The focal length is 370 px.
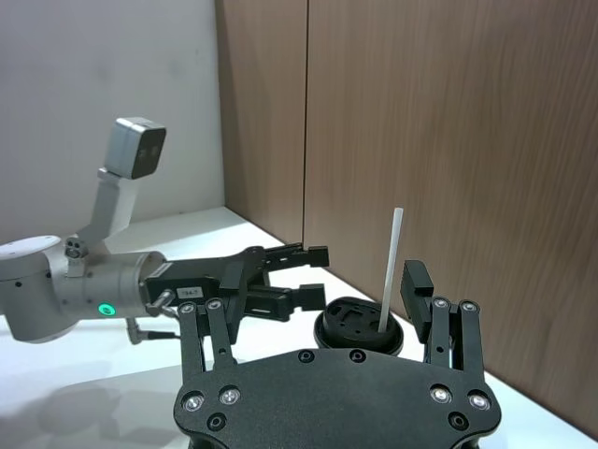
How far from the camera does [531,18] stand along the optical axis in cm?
33.7

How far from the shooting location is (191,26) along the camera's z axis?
83.5 centimetres

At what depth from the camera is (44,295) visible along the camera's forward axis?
30.8cm

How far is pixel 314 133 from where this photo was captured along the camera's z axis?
63.8 cm

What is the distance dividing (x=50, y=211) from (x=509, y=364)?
912 millimetres

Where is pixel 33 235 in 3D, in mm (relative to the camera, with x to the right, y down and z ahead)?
(-598, 25, 812)

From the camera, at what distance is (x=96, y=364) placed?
0.444m

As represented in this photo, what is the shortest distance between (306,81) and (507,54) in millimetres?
340

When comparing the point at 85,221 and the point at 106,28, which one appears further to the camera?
the point at 85,221

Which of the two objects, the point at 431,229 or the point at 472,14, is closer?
the point at 472,14

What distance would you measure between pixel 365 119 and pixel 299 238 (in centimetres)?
29.7

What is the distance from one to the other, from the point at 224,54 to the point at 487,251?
2.410ft

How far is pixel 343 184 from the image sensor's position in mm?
599

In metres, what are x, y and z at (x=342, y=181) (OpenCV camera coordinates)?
(0.068, -0.069, 0.600)

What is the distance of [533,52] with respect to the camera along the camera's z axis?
0.341 metres

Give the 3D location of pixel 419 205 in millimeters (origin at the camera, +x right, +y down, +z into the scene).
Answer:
(155, -25, 482)

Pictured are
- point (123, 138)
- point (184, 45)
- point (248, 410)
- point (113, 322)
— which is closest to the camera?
point (248, 410)

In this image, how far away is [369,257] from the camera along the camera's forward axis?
57.9cm

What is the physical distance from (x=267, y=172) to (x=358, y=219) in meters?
0.291

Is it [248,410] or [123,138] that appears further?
[123,138]

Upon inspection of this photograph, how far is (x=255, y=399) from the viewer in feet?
0.364

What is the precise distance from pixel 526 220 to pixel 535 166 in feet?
0.183

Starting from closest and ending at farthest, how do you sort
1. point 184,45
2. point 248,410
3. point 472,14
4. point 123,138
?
point 248,410
point 123,138
point 472,14
point 184,45
